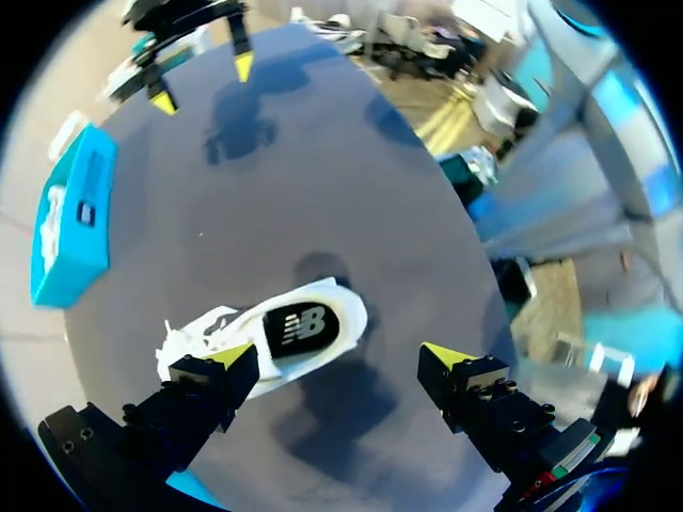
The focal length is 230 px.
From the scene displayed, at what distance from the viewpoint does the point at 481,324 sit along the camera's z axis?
29.3 cm

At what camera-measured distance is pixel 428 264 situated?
304mm

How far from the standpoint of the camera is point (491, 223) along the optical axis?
593 mm

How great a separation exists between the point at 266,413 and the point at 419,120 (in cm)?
171.6

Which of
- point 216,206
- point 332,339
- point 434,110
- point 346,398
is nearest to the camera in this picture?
point 332,339

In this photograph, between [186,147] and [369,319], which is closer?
[369,319]

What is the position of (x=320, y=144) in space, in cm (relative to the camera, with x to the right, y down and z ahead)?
(-3.1, -18.8, 32.9)

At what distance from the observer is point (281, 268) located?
0.952 feet

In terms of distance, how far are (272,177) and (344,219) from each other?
0.417 ft

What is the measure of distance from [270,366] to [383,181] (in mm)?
288

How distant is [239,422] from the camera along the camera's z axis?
9.58 inches

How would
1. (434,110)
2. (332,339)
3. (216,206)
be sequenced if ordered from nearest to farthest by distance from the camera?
(332,339), (216,206), (434,110)

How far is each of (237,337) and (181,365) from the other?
12.6 centimetres

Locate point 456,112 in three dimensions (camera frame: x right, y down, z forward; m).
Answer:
(0.938, -1.200, 1.353)

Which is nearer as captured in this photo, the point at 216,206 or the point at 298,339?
the point at 298,339

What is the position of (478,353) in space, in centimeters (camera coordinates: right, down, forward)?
(21.7, 14.5, 28.4)

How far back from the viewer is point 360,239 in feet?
0.998

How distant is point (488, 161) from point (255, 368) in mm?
1130

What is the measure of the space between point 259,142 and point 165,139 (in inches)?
9.62

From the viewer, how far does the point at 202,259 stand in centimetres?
28.4

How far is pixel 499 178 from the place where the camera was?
542 millimetres

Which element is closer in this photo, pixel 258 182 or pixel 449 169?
pixel 258 182

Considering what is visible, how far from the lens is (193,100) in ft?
1.126
